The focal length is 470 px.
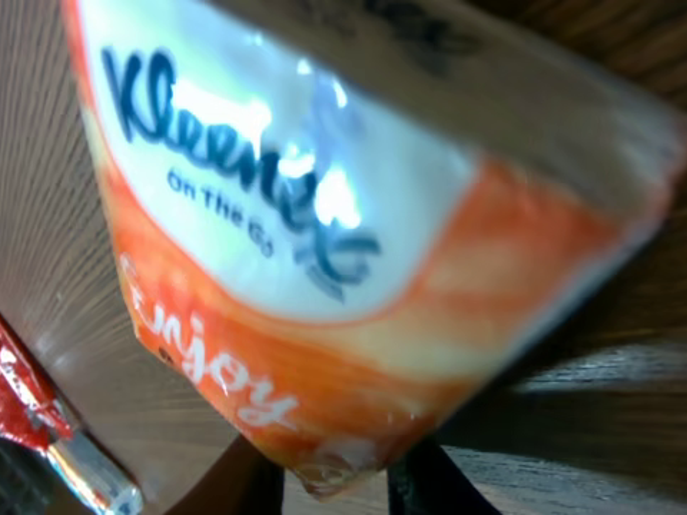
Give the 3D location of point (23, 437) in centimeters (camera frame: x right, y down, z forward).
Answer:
(-28.3, 15.9, 40.3)

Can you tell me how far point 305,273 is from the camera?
50 millimetres

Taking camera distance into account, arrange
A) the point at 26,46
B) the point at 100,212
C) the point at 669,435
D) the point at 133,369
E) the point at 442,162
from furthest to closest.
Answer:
the point at 133,369
the point at 100,212
the point at 26,46
the point at 669,435
the point at 442,162

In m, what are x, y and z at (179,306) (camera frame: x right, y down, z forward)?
(-0.022, 0.007, 0.062)

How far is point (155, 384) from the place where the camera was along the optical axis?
0.19 m

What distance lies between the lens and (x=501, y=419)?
7.9cm

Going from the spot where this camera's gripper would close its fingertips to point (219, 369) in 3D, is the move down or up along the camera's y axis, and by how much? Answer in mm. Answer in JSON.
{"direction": "up", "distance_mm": 19}

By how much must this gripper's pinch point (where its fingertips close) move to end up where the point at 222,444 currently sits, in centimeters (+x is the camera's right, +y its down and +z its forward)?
(-4.5, 3.7, 8.2)

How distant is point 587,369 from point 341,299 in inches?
1.51

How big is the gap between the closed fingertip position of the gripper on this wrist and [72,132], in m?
0.10

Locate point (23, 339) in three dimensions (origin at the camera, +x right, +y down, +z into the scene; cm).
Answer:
(-22.4, 5.8, 32.0)

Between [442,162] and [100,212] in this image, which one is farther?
[100,212]

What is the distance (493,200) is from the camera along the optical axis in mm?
41

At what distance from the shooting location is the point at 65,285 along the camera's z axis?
0.630 feet

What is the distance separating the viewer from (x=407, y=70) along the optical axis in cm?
4.4

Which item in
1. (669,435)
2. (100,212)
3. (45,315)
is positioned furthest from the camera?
(45,315)

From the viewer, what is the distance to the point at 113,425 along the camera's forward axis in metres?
0.29

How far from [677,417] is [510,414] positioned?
24 mm

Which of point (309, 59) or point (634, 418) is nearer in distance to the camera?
point (309, 59)

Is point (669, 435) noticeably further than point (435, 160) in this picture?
Yes

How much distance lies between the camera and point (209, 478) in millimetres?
63

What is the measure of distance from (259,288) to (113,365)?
0.19 metres

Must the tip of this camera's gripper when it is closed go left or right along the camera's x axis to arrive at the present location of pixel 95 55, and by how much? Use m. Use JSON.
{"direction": "left", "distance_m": 0.026}

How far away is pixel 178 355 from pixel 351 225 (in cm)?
3.9

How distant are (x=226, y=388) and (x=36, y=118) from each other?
0.11 metres

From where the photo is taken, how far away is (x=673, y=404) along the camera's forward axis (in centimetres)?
5.9

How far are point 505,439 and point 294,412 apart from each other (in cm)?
4.1
